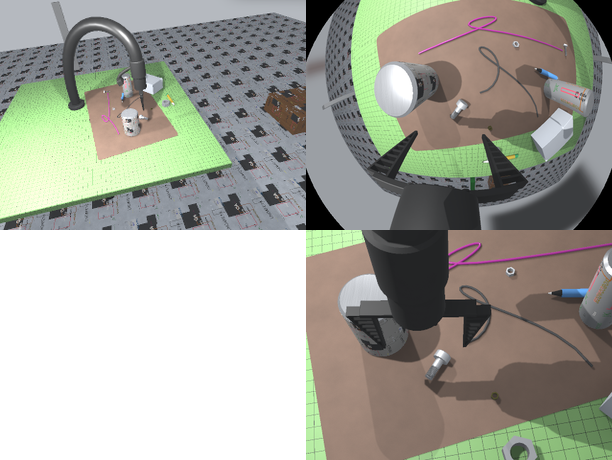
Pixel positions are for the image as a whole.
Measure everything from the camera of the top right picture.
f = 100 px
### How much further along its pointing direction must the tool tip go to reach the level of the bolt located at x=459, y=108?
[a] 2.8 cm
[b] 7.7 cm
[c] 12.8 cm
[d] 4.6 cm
b

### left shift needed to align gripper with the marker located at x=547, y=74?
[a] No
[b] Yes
a

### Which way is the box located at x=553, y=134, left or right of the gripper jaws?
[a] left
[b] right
b

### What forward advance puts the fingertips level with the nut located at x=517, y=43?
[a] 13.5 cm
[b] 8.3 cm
b

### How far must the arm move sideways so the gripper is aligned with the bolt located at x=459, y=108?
Right by 1.4 cm

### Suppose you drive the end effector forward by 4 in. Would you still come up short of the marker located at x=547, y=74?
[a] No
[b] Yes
a

